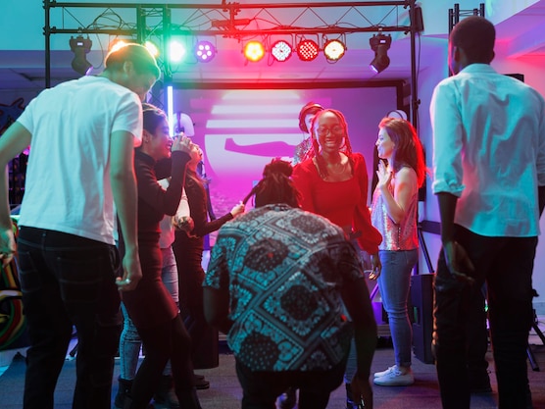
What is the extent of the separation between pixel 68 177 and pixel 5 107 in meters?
8.74

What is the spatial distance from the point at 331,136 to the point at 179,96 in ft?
20.9

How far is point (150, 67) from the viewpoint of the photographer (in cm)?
249

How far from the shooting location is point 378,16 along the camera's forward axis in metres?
7.53

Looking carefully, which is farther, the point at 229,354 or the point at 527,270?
the point at 229,354

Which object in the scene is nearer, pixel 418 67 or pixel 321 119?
pixel 321 119

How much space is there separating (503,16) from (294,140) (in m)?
4.06

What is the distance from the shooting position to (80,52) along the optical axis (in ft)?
22.2

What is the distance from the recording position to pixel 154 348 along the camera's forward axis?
259 cm

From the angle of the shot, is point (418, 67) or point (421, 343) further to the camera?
point (418, 67)

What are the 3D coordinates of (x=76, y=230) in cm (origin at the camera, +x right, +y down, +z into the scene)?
(-64, 8, 219)

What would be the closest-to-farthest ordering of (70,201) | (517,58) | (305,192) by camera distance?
(70,201), (305,192), (517,58)

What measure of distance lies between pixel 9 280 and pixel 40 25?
3.69m

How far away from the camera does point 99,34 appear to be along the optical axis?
7.46 m

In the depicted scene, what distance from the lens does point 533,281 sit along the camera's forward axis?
22.1 ft

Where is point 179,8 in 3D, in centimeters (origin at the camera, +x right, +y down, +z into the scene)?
(-95, -201, 687)

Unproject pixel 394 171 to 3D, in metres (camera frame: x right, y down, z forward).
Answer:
(0.69, -0.19, 3.79)

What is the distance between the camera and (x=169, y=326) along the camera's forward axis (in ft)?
8.56

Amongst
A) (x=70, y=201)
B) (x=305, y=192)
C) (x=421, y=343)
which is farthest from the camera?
(x=421, y=343)

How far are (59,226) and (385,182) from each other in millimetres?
2007

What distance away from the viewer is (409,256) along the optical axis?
3736mm

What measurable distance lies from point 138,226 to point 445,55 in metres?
5.65

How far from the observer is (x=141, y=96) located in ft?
8.78
